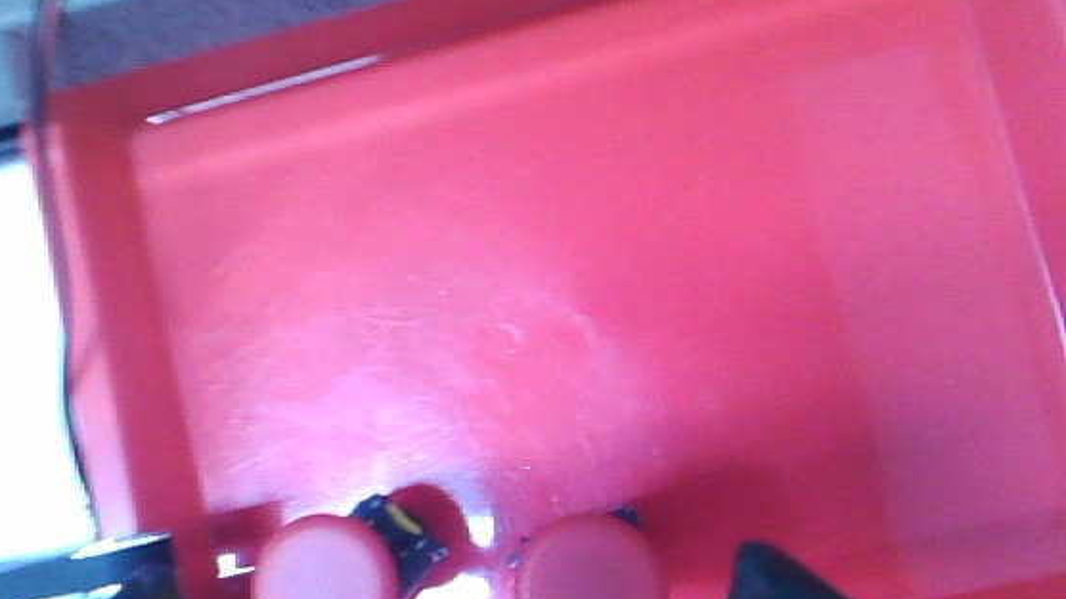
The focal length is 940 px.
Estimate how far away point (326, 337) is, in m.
0.325
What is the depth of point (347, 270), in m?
0.326
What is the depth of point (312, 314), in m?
0.327
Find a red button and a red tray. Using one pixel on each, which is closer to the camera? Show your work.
Red button: pixel (592, 580), depth ~ 23.2 cm
Red tray: pixel (697, 249), depth ~ 31.1 cm
Comparison: 23.2 < 31.1
Closer to the camera: red button
